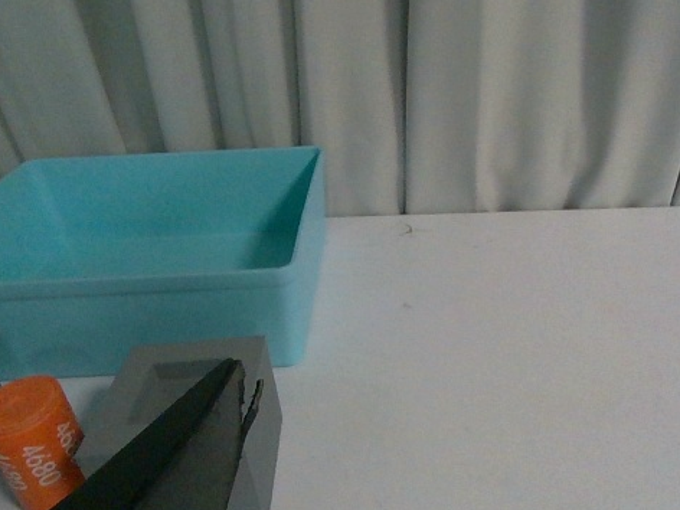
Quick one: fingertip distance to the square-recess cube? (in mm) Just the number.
270

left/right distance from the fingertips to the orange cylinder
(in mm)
228 to the left

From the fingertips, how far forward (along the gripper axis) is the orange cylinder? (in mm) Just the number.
148

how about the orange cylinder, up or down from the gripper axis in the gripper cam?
down

